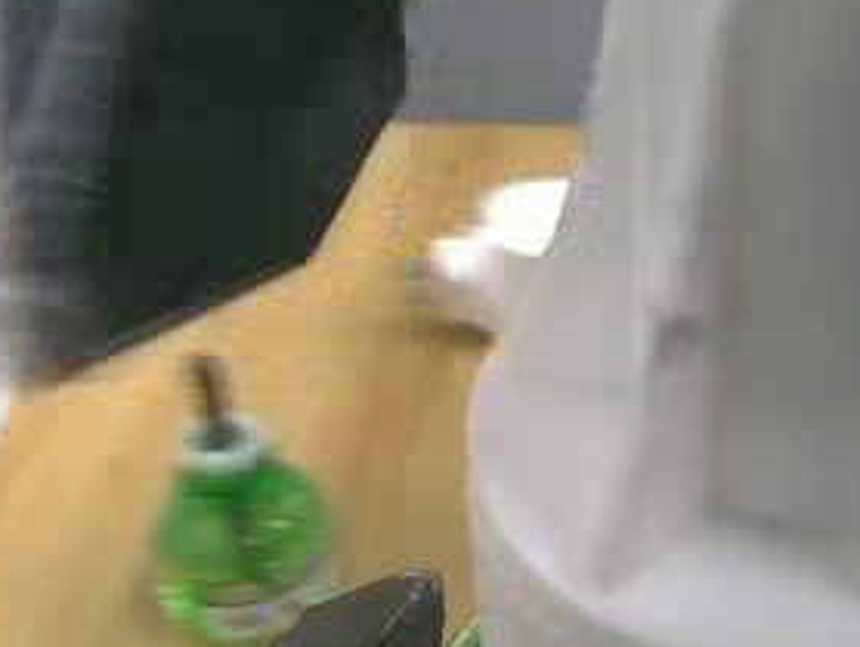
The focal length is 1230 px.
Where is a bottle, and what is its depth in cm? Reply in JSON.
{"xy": [242, 534], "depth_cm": 30.8}
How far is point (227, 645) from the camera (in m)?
0.314
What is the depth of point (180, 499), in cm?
30.9
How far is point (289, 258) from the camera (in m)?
0.068
